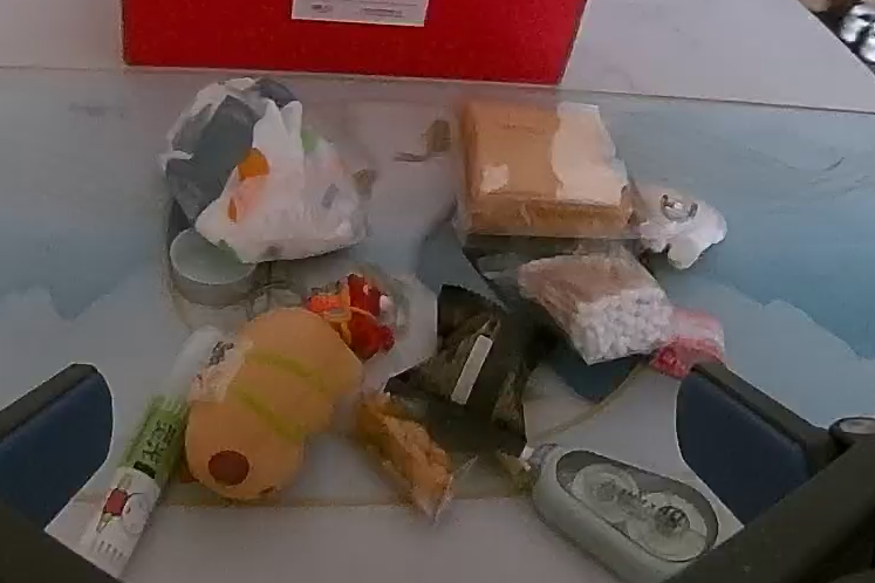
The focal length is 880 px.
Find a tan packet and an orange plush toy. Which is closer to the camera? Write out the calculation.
Tan packet: at (541, 167), depth ~ 44.5 cm
Orange plush toy: at (266, 409), depth ~ 28.8 cm
Comparison: 28.8 < 44.5
Closer to the camera: orange plush toy
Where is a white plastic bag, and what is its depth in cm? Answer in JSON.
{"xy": [266, 185], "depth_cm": 37.1}
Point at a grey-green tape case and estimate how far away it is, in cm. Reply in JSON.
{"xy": [629, 508], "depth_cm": 30.3}
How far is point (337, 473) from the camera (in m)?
0.32
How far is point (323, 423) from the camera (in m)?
0.30
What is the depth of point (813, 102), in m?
0.61
